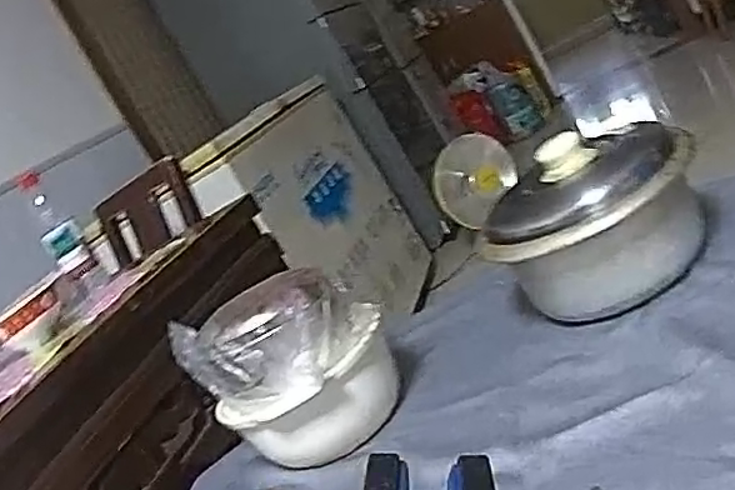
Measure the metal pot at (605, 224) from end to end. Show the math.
True size ≈ 19.8 cm
Endpoints: (482, 237), (703, 212)
Apparent size = sqrt((703 - 482)^2 + (237 - 212)^2) = 222 px
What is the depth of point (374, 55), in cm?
341.7
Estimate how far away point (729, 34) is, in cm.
390.8
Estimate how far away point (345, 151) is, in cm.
270.8
